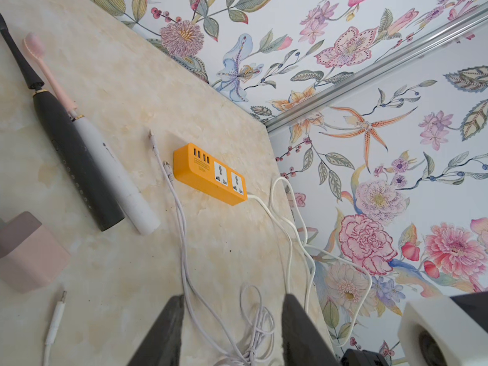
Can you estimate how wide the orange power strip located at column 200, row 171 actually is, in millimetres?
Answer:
roughly 58 mm
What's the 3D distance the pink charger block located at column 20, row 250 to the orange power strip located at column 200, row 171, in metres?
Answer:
roughly 0.242 m
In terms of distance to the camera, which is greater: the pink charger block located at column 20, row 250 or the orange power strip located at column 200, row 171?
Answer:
the orange power strip
